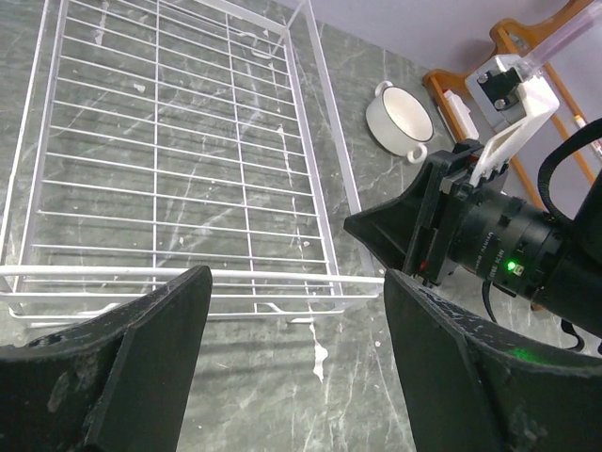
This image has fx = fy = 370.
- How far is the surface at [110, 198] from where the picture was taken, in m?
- About 0.346 m.
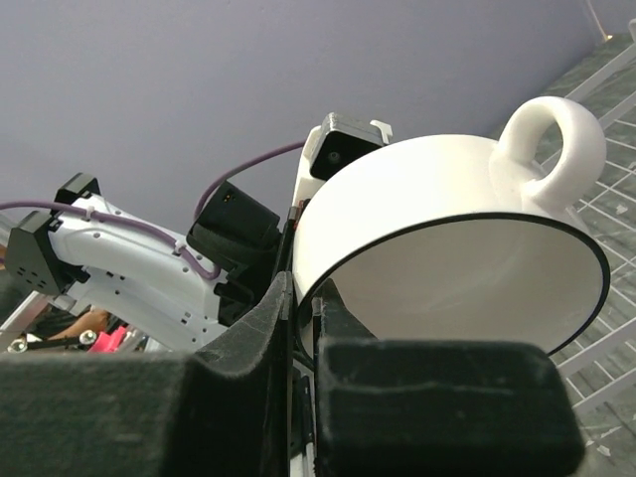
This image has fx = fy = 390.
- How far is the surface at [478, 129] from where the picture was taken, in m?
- About 0.747 m.
